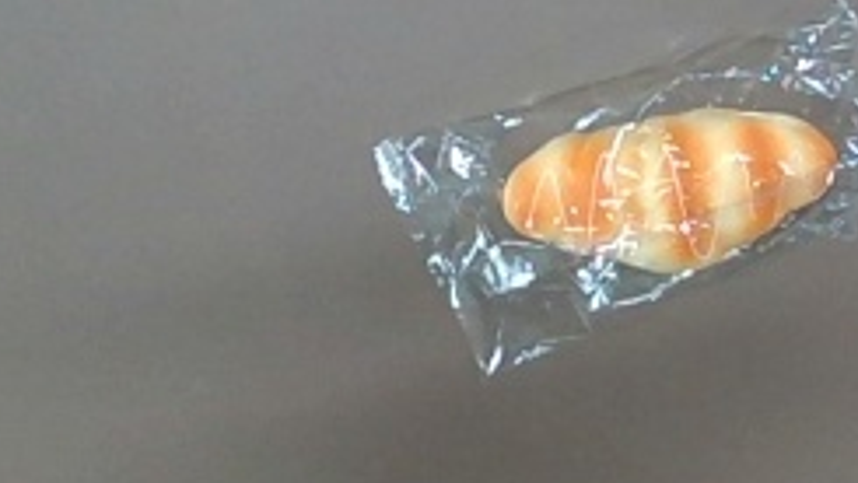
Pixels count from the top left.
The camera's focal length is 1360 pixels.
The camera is 550 mm above the tabletop.
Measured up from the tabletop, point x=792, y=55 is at 0 mm.
